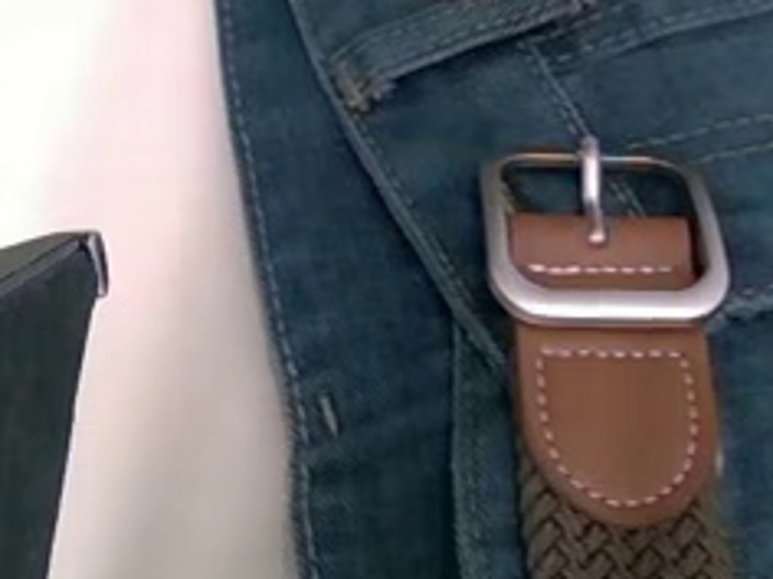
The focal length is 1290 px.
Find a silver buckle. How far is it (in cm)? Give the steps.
Location: (542, 305)
Edge pixels: (486, 230), (718, 230)
Span in the image = 718 - 486 = 232 px
True span ~ 3.9 cm
Distance = focal length * true span / span in the image = 1290 * 3.9 / 232 = 21.7 cm
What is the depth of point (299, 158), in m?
0.25
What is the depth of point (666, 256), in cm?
21.4
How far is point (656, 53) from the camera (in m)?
0.25
